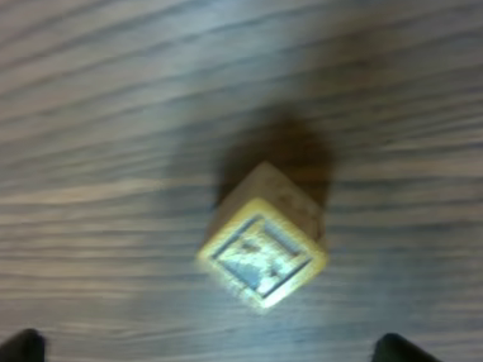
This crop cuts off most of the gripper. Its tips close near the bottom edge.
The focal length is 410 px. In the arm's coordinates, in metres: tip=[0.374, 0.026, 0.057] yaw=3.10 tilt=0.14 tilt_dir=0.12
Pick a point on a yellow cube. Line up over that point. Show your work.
Yellow cube: at (263, 253)
Spot straight below the gripper: (237, 265)
Gap right in the image: about 0.008 m
Gap up in the image: about 0.004 m
Image right, in the arm's axes = (cos(yaw), sin(yaw)) = (cos(3.10), sin(3.10)) = (-0.999, 0.042)
Image up, in the arm's axes = (-sin(yaw), cos(yaw)) = (-0.042, -0.999)
Move = gap right * image right + gap up * image up = 0.008 * (-0.999, 0.042) + 0.004 * (-0.042, -0.999) = (-0.008, -0.004) m
Goal = tip + move = (0.374, 0.026) + (-0.008, -0.004) = (0.366, 0.022) m
Distance to move = sqrt((-0.008)^2 + (-0.004)^2) = 0.009 m
Already lined up (within 0.02 m)? 0.009 < 0.02, so yes
